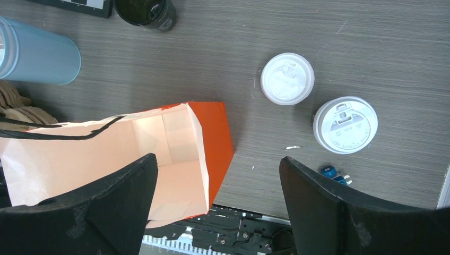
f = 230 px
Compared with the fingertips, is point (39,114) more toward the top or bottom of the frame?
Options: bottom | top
top
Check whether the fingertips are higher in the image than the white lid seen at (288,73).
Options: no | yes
no
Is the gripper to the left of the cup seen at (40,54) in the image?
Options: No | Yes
No
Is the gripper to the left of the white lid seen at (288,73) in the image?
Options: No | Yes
Yes
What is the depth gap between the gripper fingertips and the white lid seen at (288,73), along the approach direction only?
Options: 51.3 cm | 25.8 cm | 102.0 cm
25.8 cm
